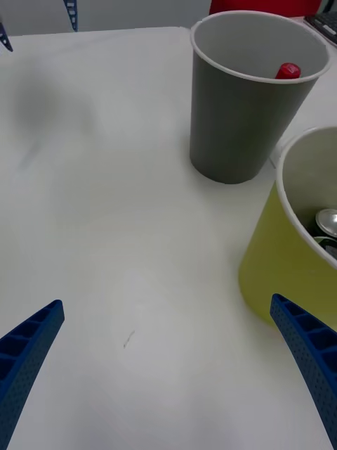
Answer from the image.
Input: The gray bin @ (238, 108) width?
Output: About 16.7 cm.
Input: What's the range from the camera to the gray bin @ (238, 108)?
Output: About 39.2 cm.
